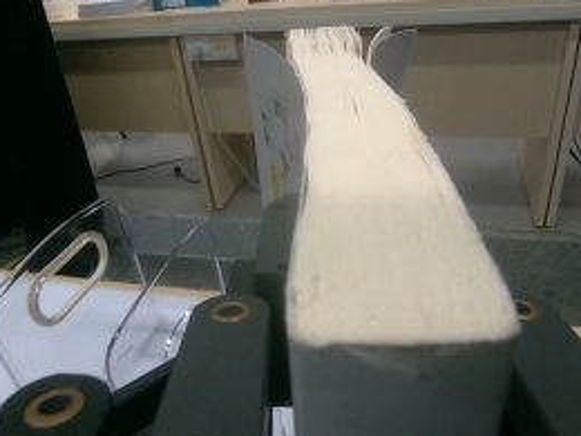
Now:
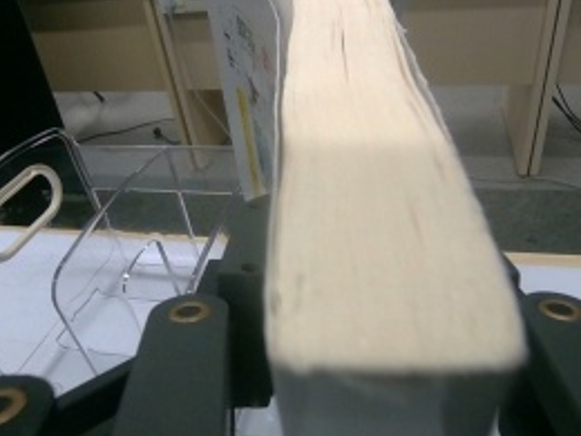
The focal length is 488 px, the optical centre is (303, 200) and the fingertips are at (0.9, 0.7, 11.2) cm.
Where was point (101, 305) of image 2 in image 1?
[137, 360]
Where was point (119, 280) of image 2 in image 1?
[155, 338]
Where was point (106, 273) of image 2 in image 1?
[142, 331]
